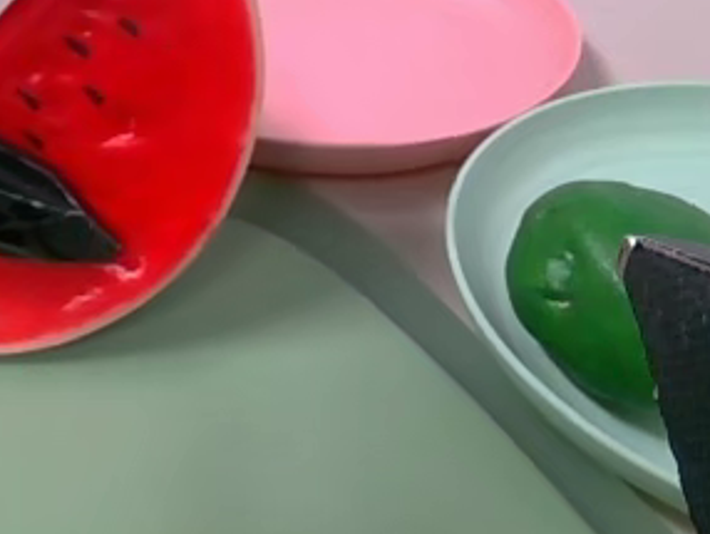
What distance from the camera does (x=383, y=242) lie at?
11.92 inches

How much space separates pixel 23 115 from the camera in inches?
9.25

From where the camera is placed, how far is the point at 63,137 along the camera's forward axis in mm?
238

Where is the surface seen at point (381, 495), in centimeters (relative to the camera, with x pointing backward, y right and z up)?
(-23.7, 0.5, -5.3)

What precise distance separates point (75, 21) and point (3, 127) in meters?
0.033

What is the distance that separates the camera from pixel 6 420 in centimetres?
24.2

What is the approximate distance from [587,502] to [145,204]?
0.417ft

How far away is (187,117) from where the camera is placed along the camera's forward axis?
238mm

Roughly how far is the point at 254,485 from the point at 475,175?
0.114m

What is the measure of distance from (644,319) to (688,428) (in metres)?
0.013

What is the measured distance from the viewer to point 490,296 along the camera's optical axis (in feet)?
0.902

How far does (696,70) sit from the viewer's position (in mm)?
413

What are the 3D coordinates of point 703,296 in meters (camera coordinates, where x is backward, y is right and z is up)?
(-0.093, 0.030, -0.002)

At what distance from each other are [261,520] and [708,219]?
133mm

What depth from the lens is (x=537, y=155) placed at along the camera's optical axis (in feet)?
1.047

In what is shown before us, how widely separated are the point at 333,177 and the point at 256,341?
0.250 feet

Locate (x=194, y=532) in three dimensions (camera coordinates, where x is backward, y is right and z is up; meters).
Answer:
(-0.226, -0.037, -0.061)

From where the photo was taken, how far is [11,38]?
0.743ft
